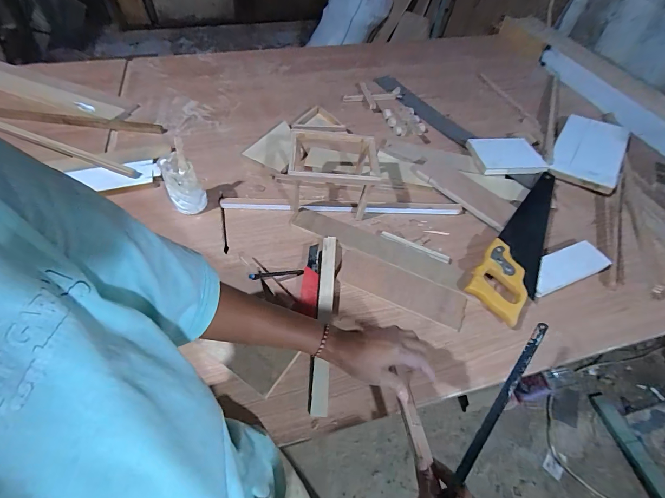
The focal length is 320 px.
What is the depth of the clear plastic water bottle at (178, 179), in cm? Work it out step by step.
Edge pixels: (167, 155), (197, 214)
Physical size ≈ 13.4 cm
Size in pixels = √((197 − 167)² + (214 − 155)²) = 66 px
Depth = focal length × physical size ÷ size in pixels = 320 × 13.4 ÷ 66 = 65.0 cm
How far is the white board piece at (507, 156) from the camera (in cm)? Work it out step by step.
Edge pixels: (466, 143), (548, 167)
Physical size ≈ 21.1 cm
Size in pixels = √((548 − 466)² + (167 − 143)²) = 85 px
Depth = focal length × physical size ÷ size in pixels = 320 × 21.1 ÷ 85 = 79.4 cm
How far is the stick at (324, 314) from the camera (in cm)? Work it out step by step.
Edge pixels: (328, 237), (317, 418)
Physical size ≈ 30.5 cm
Size in pixels = √((328 − 317)² + (418 − 237)²) = 181 px
Depth = focal length × physical size ÷ size in pixels = 320 × 30.5 ÷ 181 = 53.9 cm
